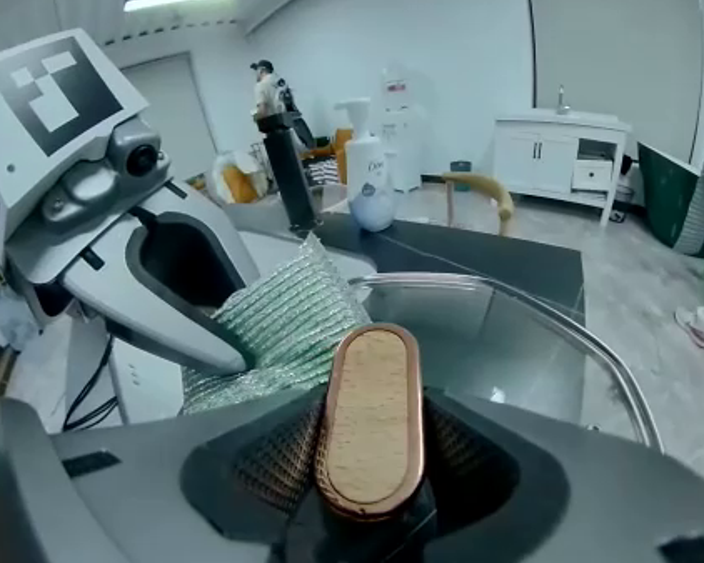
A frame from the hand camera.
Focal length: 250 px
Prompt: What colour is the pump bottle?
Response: White

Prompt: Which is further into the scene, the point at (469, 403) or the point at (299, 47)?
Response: The point at (299, 47)

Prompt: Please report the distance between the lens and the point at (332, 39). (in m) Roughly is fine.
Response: 2.3 metres

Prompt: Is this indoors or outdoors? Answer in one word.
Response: Indoors

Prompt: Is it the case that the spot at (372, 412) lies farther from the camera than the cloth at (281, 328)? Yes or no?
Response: No

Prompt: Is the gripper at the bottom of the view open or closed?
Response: Closed on an object

